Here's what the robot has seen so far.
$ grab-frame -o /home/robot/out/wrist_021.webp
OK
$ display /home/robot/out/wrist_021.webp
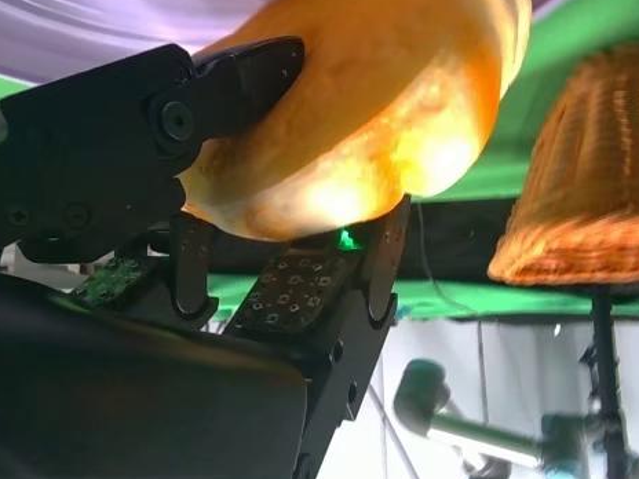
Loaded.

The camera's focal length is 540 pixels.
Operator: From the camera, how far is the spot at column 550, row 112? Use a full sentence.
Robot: The spot at column 550, row 112 has a depth from the camera of 26.6cm.
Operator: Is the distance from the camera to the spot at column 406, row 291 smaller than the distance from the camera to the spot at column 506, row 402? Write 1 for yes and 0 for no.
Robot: 1
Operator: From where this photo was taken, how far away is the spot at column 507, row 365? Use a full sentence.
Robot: Looking through the camera, the spot at column 507, row 365 is about 173.9cm away.
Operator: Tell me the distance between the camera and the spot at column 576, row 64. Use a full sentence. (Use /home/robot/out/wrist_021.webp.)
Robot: Measured from the camera, the spot at column 576, row 64 is 22.5cm away.
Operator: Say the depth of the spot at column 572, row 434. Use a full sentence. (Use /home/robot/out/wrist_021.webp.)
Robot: Along the camera's viewing axis, the spot at column 572, row 434 is 128.7cm out.
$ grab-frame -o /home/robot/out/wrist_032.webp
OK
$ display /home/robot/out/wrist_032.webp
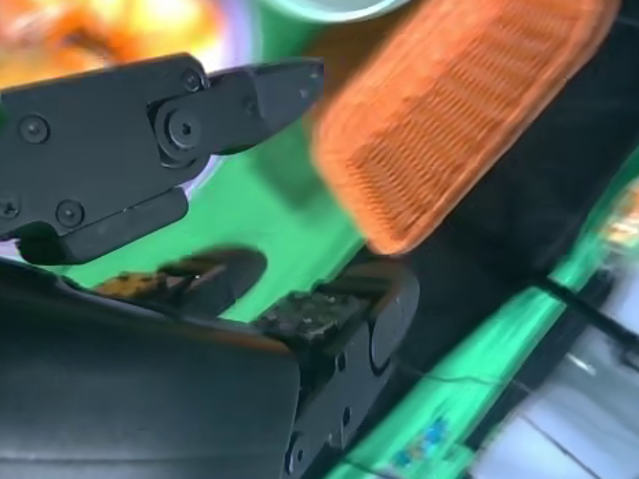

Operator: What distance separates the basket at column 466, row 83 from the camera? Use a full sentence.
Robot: The photo places the basket at column 466, row 83 at a depth of 46.6cm.
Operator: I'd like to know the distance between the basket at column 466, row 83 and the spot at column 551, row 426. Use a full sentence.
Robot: The actual distance between the basket at column 466, row 83 and the spot at column 551, row 426 is close to 153.0cm.
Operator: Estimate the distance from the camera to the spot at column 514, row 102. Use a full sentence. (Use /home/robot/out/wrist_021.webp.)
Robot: The depth of the spot at column 514, row 102 is 25.9cm.
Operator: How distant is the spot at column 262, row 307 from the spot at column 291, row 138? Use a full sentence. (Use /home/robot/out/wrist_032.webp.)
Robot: The straight-line distance between the spot at column 291, row 138 and the spot at column 262, row 307 is 17.1cm.
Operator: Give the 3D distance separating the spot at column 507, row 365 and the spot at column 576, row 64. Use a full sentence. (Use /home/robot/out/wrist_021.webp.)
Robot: The spot at column 507, row 365 and the spot at column 576, row 64 are 166.5cm apart.
